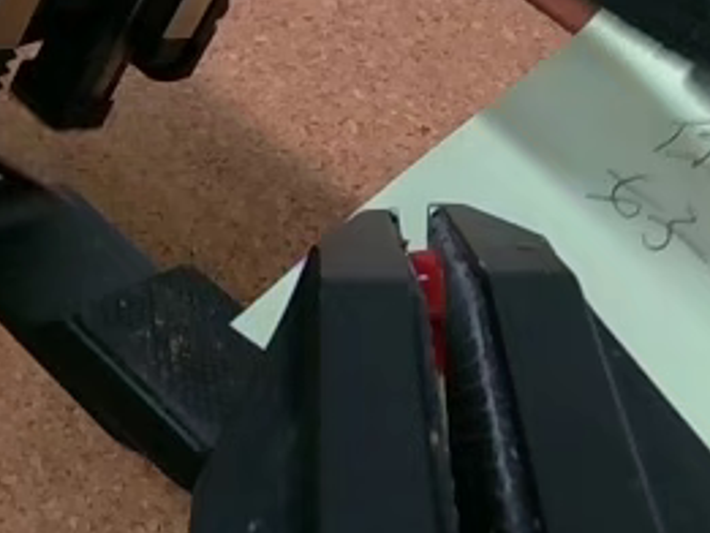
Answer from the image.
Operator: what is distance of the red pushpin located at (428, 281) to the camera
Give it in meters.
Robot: 0.086 m.
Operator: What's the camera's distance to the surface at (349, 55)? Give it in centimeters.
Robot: 27.1 cm.
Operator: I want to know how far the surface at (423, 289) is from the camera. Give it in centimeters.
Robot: 8.4 cm.
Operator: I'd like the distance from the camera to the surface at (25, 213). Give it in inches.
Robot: 6.0 in.
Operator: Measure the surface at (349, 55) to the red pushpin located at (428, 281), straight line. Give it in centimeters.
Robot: 19.3 cm.
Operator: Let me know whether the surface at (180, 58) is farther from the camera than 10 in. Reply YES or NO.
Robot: NO.
